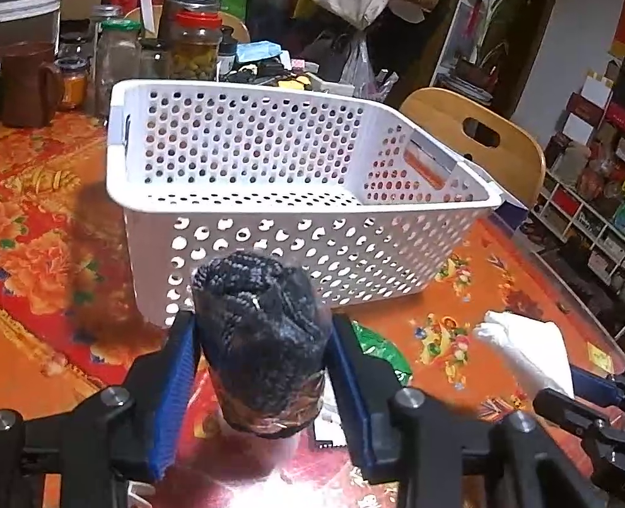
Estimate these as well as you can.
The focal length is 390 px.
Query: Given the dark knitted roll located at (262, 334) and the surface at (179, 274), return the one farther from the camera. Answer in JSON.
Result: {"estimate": "surface at (179, 274)"}
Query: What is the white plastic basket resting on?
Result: A table with a flowered cover
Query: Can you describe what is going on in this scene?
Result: A gripper is holding a dark, knitted-looking bundle in front of a white plastic basket with holes in its sides. The basket sits on a table with a bright red and orange flowered cover, and another gripper at the right holds something white. Jars, a wooden chair and cluttered shelves are in the background.
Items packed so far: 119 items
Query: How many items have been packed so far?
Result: 119 items
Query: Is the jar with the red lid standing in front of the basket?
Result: No, the jar with the red lid is behind the basket.
